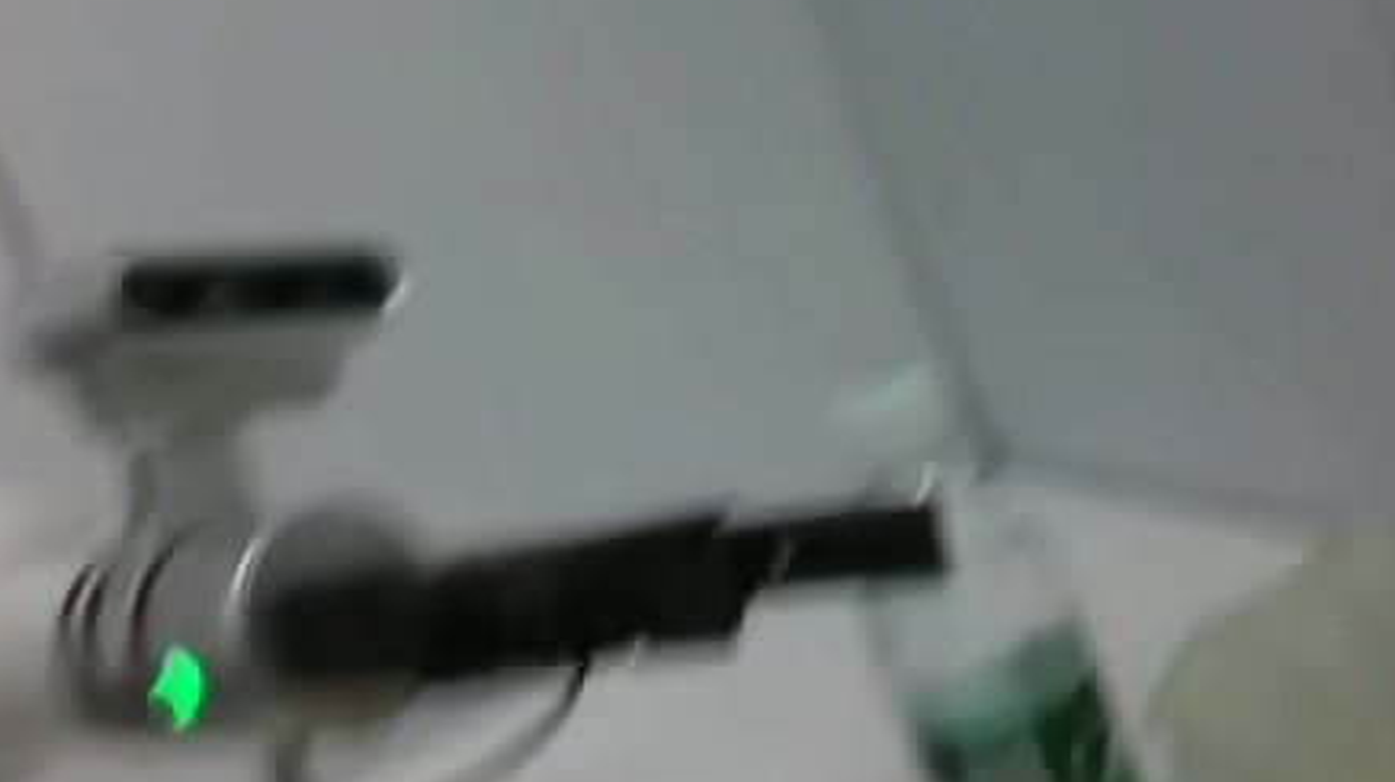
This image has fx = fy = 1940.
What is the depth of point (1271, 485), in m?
0.816
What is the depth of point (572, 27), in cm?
95.1
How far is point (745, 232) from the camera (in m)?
0.987
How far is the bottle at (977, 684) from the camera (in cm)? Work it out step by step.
Real span ≈ 5.6 cm
Opposite edges: (901, 715), (1089, 641)
Span in pixels = √((1089 − 901)² + (715 − 641)²) = 202 px
Distance from the camera = focal length × real span ÷ span in pixels = 1940 × 5.6 ÷ 202 = 53.8 cm
